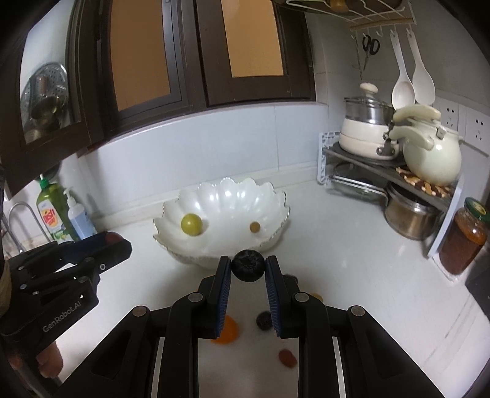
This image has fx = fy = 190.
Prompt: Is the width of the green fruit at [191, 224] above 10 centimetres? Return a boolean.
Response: False

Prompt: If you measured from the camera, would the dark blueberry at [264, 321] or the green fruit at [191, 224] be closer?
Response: The dark blueberry

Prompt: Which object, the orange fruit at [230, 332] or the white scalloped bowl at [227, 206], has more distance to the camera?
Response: The white scalloped bowl

